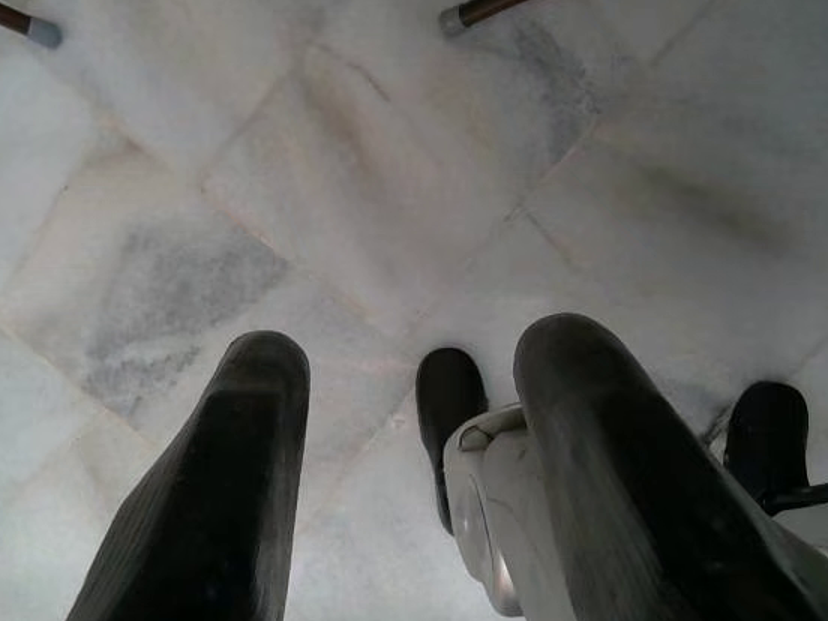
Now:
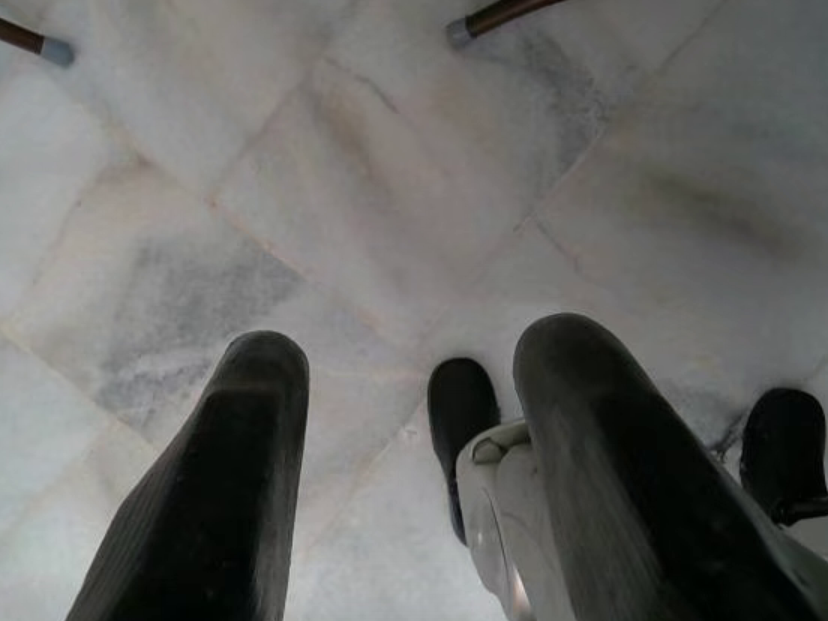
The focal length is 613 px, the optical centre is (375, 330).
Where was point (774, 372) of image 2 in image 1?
[759, 366]
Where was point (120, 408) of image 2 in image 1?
[107, 396]
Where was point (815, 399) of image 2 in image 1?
[798, 393]
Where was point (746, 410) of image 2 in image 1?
[731, 402]
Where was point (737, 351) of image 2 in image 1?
[724, 345]
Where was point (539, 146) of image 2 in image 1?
[531, 137]
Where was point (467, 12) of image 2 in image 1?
[461, 1]
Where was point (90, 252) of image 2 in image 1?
[78, 237]
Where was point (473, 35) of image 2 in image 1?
[466, 24]
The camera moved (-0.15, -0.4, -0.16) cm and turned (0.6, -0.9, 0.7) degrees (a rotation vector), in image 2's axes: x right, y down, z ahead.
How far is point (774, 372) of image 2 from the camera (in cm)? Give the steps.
Match in image 1: (759, 366)
Lens distortion: small
Corrected for the turn = (759, 366) rotated by (-0.6, 0.9, -0.7) degrees = (773, 368)
Parallax in y = 368 − 372 = -4 px, too small to triangulate
Estimated depth ≈ 60.9 cm
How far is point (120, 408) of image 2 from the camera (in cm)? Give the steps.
Match in image 1: (107, 396)
Lens distortion: small
Corrected for the turn = (107, 396) rotated by (-0.6, 0.9, -0.7) degrees = (119, 405)
Parallax in y = 405 − 408 = -3 px, too small to triangulate
Estimated depth ≈ 65.9 cm
